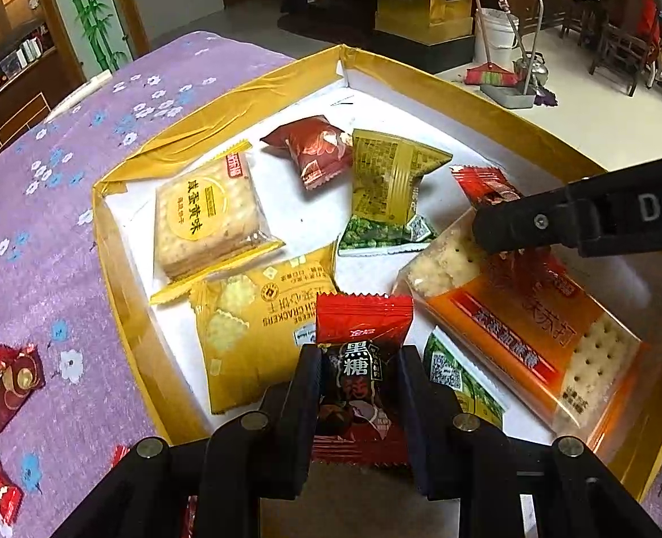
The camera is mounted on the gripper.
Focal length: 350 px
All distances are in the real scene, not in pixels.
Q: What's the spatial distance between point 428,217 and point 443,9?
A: Roughly 79.8 in
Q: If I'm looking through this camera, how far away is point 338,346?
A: Roughly 4.7 in
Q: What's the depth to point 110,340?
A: Roughly 7.0 in
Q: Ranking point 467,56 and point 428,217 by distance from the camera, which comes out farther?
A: Point 467,56
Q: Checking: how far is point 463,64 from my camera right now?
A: Roughly 73.2 in
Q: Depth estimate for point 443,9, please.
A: Roughly 59.1 in
